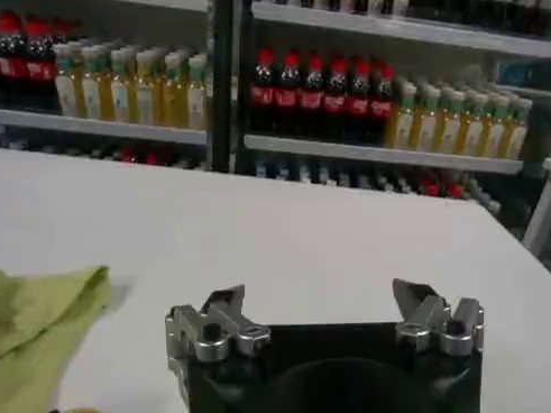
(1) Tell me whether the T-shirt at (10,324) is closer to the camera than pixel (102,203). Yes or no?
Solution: Yes
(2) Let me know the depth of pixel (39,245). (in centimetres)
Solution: 41.7 cm
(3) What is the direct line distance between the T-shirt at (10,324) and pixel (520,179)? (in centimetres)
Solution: 135.8 cm
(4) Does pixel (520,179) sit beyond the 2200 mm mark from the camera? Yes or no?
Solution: No
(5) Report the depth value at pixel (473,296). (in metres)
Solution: 0.386 m
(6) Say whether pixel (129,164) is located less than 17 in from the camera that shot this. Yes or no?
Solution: No
